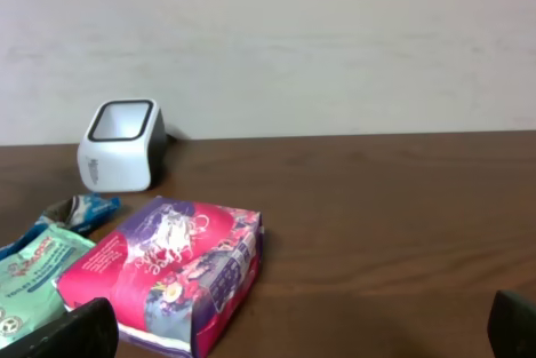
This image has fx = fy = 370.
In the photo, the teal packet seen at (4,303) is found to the left of the gripper.
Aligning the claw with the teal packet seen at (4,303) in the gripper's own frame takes 218 mm left and 116 mm down.
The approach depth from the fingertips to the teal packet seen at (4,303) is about 141 mm.
